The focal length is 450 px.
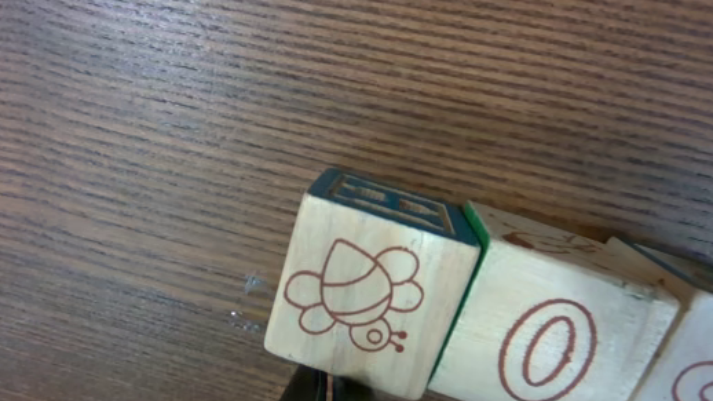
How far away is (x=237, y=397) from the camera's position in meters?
0.116

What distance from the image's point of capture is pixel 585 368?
7.2 centimetres

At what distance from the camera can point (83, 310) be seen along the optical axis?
115 millimetres

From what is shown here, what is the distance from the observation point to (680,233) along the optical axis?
0.316ft

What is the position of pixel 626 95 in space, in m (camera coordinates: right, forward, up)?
(0.053, 0.091, 0.021)

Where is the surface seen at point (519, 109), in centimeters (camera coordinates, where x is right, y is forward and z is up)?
(3.3, 9.4, 1.9)

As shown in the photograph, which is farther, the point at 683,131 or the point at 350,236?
the point at 683,131

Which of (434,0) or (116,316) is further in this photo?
(116,316)

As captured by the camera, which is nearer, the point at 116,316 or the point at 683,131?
the point at 683,131

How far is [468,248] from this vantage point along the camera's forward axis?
7.0 centimetres

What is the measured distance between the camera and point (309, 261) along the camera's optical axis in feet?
0.241

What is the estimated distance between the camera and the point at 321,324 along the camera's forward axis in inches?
2.97

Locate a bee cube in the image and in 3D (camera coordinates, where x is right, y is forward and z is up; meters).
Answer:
(368, 301), at (0.002, 0.073, -0.017)

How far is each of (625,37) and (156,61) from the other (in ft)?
0.319

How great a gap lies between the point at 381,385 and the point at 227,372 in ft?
0.185

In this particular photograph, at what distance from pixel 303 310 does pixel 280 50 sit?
5.5cm

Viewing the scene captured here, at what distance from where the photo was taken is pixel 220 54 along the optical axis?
97mm

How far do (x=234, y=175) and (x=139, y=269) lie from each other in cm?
3.7
